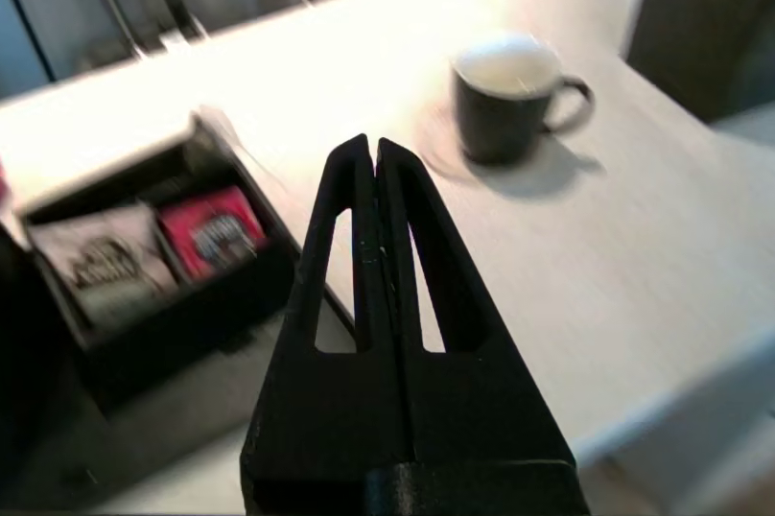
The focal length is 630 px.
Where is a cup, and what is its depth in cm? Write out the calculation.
Position in the image: (507, 72)
Endpoints: (500, 39), (536, 146)
Apparent span = sqrt((536 - 500)^2 + (146 - 39)^2) = 113 px
Real span: about 10.0 cm
Depth = focal length * real span / apparent span = 630 * 10.0 / 113 = 55.8 cm
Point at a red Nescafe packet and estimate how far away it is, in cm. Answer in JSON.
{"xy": [214, 230], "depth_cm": 49.2}
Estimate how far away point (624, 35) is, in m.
0.703
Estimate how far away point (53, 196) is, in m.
0.470
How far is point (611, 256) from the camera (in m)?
0.504
